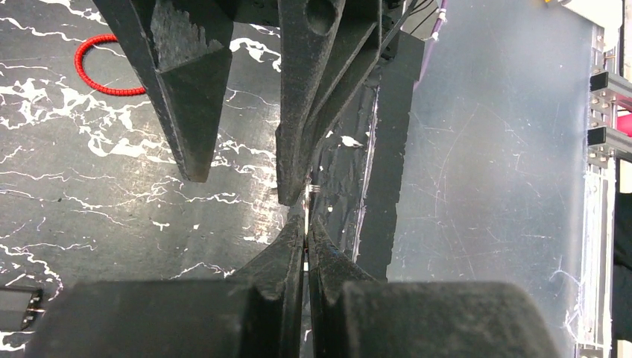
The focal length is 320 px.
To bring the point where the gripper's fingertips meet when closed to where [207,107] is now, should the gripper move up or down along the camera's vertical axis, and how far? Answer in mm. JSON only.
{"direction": "up", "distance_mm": 50}

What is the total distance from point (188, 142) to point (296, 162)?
1.90 inches

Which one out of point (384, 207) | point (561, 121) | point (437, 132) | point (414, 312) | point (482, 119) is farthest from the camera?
point (561, 121)

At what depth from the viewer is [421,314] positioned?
32mm

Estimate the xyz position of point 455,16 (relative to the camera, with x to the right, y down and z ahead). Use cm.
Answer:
(22.8, -25.9, 50.0)

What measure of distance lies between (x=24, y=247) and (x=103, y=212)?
69 mm

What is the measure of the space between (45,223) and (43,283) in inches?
2.17

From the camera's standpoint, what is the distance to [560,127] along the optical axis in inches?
22.22

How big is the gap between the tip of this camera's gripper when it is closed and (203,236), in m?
0.23

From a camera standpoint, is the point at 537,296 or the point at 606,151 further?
the point at 606,151

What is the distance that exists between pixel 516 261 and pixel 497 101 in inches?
10.07

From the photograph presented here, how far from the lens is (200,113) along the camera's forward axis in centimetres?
13.8

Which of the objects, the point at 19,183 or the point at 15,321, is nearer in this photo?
the point at 15,321

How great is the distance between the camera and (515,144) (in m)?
0.52

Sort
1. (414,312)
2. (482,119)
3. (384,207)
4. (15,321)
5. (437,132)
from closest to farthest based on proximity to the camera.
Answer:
(414,312), (15,321), (384,207), (437,132), (482,119)

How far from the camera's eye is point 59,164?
1.003 feet

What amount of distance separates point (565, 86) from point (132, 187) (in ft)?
2.35

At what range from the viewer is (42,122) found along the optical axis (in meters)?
0.30

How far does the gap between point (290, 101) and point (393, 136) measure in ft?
1.17

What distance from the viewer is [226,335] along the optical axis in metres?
0.03

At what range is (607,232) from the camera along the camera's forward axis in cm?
58.8

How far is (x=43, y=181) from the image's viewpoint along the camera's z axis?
300mm

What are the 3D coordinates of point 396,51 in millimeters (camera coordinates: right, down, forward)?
(120, -183, 449)

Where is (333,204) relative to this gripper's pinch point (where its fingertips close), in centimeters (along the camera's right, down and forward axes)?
(3.1, 1.0, 25.3)

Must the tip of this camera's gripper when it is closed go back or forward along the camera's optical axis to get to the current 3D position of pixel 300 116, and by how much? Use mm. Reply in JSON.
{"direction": "back", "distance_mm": 44}

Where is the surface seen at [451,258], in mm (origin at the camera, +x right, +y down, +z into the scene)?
(200, 108, 454)

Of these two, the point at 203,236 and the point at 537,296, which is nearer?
the point at 203,236
